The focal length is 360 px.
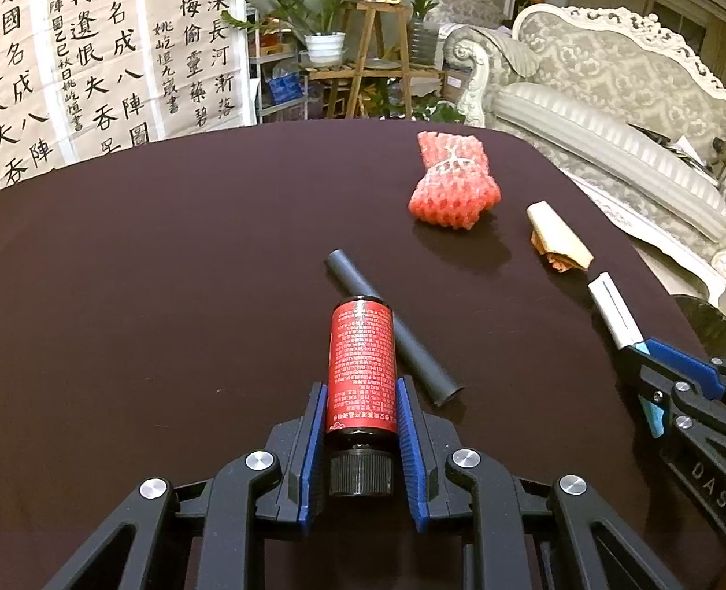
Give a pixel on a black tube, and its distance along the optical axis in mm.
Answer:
[422,362], 144 mm

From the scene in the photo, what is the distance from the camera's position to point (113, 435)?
114 mm

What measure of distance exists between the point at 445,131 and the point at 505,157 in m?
0.075

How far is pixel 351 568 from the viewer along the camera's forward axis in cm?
9.3

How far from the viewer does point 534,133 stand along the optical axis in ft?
4.451

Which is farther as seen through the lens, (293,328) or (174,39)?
(174,39)

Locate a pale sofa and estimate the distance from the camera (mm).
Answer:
[616,107], 1379 mm

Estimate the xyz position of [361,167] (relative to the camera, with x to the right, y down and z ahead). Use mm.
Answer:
(-1, -104, 275)

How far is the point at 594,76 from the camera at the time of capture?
138.1 cm

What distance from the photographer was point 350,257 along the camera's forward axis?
0.197 meters

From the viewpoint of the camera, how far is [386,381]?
10.9 cm

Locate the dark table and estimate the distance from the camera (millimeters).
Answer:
(125, 321), 156 millimeters

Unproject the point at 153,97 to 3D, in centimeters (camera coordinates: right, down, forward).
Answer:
(-60.6, -57.9, 77.9)

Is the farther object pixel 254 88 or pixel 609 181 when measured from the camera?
pixel 609 181

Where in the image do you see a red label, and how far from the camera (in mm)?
(361, 368), 109 mm

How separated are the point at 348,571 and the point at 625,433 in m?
0.139

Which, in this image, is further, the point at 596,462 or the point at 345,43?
the point at 345,43

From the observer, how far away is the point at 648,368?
0.395ft

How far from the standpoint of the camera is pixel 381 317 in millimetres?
124

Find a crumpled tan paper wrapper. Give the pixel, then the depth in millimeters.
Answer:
(558, 238), 193 millimeters

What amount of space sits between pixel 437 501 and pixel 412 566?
0.055 metres

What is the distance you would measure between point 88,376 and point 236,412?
8.4 cm
